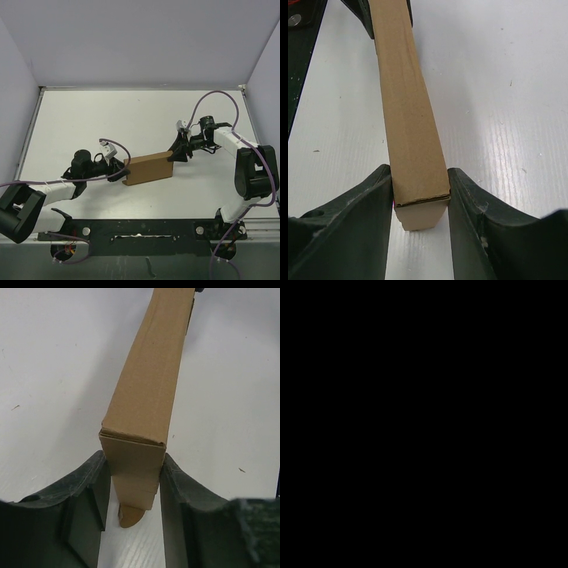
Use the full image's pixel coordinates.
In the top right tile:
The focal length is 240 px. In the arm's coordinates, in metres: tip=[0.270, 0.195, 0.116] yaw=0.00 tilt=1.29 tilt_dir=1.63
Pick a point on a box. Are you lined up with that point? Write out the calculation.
Box: at (408, 121)
Spot straight below the gripper: (420, 173)
Gap right in the picture: about -0.002 m
Gap up in the picture: about 0.026 m
Picture right, in the arm's axes = (cos(yaw), sin(yaw)) = (cos(0.00), sin(0.00)) = (1.000, 0.000)
Picture up, in the arm's axes = (-sin(yaw), cos(yaw)) = (0.000, 1.000)
Move = gap right * picture right + gap up * picture up = -0.002 * (1.000, 0.000) + 0.026 * (0.000, 1.000) = (-0.002, 0.026) m
Target = tip + move = (0.270, 0.195) + (-0.002, 0.026) = (0.268, 0.221) m
Length of the move = sqrt((-0.002)^2 + 0.026^2) = 0.026 m
Lined up (within 0.02 m)? 0.026 >= 0.02, so no
